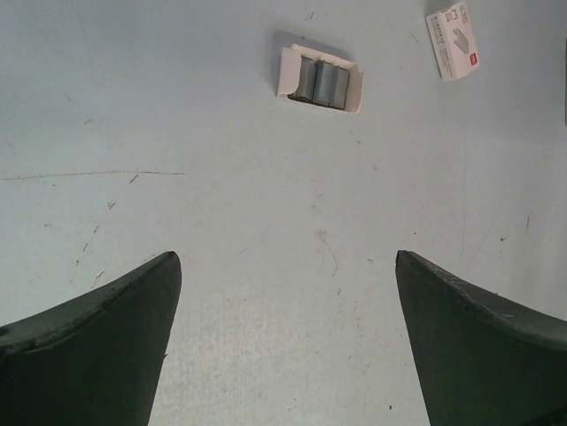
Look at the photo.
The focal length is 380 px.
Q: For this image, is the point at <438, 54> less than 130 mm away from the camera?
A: No
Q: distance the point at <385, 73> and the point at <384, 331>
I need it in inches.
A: 8.6 in
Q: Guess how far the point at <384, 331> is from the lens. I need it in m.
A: 0.337 m
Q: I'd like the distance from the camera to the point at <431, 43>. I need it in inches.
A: 12.2 in
